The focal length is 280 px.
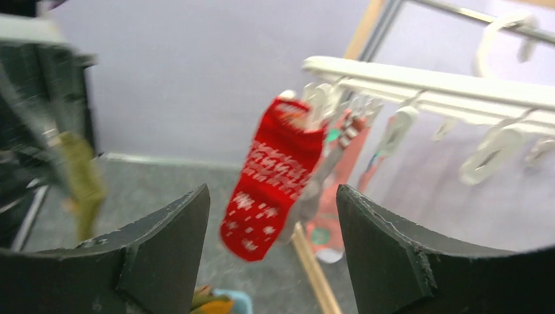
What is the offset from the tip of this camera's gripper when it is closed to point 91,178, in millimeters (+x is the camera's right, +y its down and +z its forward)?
(-110, -5, 20)

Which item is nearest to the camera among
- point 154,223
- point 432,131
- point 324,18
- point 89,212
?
point 154,223

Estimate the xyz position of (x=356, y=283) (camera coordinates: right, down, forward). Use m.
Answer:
(0.032, 0.051, 0.113)

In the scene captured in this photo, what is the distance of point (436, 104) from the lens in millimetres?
229

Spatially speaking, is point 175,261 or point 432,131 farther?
point 432,131

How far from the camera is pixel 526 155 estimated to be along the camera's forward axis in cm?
47.4

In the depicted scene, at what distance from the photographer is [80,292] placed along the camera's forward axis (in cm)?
5.4

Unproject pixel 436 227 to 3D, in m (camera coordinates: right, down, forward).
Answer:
(0.343, 0.148, 0.599)

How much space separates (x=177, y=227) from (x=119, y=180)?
652mm

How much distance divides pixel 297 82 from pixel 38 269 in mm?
820

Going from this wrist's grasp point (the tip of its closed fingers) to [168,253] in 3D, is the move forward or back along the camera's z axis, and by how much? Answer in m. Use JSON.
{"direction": "back", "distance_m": 0.058}

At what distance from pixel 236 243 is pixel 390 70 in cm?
28.9

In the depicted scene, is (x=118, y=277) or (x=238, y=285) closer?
(x=118, y=277)

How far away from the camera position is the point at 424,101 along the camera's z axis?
231 mm

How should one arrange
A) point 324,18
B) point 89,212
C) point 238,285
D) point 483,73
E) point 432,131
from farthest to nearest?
point 324,18
point 432,131
point 238,285
point 483,73
point 89,212

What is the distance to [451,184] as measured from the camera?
0.583m

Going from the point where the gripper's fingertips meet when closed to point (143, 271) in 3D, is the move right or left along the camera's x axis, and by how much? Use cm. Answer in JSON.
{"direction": "left", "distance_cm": 3.3}

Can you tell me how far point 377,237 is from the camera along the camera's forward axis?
0.294 feet

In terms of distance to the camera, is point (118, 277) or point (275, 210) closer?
point (118, 277)

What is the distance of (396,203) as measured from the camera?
0.691m

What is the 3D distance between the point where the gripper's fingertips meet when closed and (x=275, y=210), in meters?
0.200

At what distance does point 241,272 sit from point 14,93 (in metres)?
0.490

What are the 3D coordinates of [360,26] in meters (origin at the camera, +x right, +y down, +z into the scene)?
(0.162, -0.254, 0.543)

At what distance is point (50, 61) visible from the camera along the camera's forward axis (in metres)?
0.213

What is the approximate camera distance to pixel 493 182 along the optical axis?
0.517m

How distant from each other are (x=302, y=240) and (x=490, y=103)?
54.4 centimetres

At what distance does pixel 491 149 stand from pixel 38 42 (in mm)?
343
